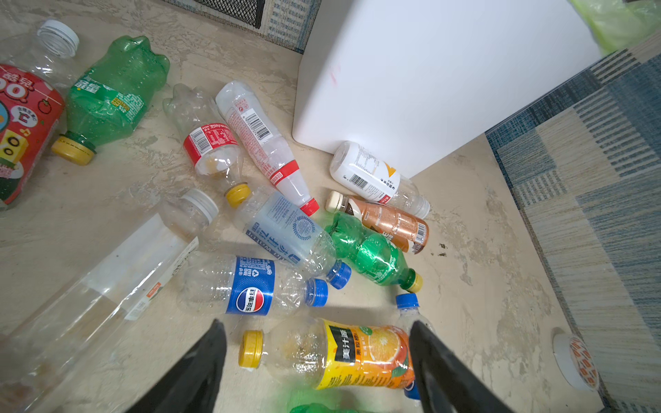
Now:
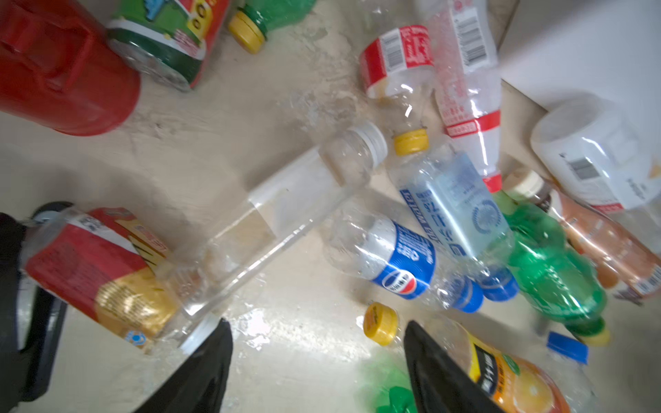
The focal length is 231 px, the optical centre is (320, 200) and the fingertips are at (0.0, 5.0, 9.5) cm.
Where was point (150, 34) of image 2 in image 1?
out of view
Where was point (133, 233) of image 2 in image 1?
out of view
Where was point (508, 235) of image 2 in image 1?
[324, 235]
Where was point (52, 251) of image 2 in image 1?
out of view
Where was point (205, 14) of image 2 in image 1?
[18, 144]
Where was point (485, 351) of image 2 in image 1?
[341, 328]
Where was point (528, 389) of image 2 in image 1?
[379, 341]
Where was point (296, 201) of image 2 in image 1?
[133, 265]
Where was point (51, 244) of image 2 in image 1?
out of view
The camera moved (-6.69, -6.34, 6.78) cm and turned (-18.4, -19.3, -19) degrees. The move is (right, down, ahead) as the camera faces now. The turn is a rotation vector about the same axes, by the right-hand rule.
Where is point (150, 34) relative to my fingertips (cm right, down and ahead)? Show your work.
In image 1: out of view, so can't triangulate
Depth by eye ≈ 15.5 cm
Right of the camera ≈ -11.4 cm
Down from the camera ≈ -10.5 cm
Offset = (right, down, depth) − fingertips = (-11.4, -10.5, 15.5) − (0.0, 5.0, 9.5) = (-11.4, -15.5, 6.0) cm
Would the fingertips close on that exact spot? no
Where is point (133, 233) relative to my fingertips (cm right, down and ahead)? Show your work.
In image 1: out of view, so can't triangulate
Depth by eye ≈ 17.1 cm
Right of the camera = (x − centre x) × depth / focal length = (133 − 320) × 17.1 / 231 = -13.8 cm
Down from the camera = (y − centre y) × depth / focal length = (233 − 200) × 17.1 / 231 = 2.4 cm
Offset = (right, down, depth) − fingertips = (-13.8, 2.4, 17.1) − (0.0, 5.0, 9.5) = (-13.8, -2.6, 7.6) cm
Would the fingertips close on that exact spot? no
